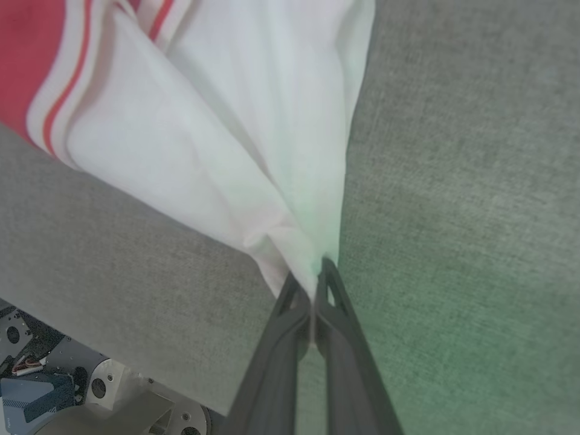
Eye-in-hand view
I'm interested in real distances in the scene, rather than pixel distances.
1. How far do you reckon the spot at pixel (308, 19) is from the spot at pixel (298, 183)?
Close to 4.7cm.
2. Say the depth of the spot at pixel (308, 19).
That's 8.4cm.
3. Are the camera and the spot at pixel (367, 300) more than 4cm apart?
yep
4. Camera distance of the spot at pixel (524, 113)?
About 8.4cm from the camera.
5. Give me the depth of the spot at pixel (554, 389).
Looks like 9.0cm.
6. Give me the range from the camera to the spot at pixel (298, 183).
I'd say 9.3cm.
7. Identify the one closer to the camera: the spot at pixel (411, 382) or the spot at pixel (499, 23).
The spot at pixel (499, 23) is the nearer one.
